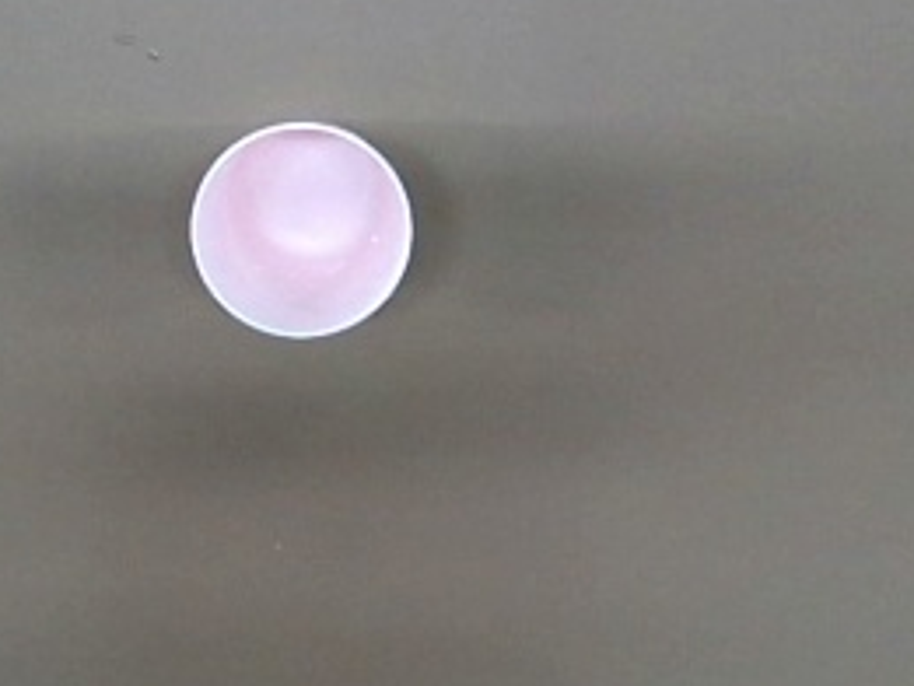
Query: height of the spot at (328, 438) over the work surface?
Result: 0.0 cm
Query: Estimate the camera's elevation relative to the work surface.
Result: 54.2 cm
